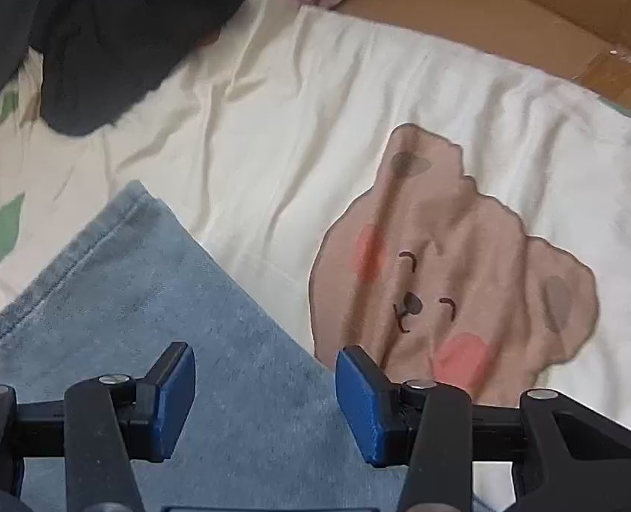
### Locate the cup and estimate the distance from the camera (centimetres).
No cup visible.

### is there a cream sheet here
Reply YES or NO.
YES.

